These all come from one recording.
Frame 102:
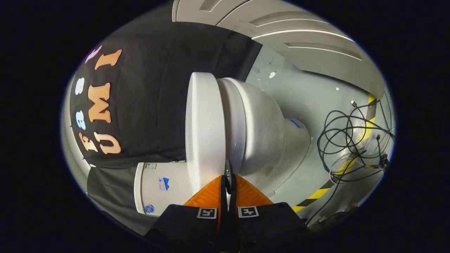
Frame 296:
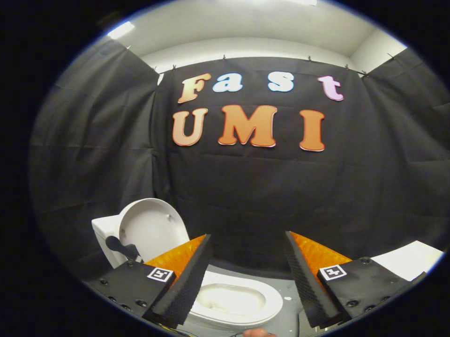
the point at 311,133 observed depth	89 cm
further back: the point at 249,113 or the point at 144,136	the point at 144,136
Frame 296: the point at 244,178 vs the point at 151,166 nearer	the point at 244,178
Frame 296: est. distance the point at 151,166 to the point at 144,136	32 cm
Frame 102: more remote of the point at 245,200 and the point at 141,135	the point at 141,135
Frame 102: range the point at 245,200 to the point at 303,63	46 cm
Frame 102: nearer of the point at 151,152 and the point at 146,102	the point at 146,102
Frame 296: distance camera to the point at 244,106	108 cm
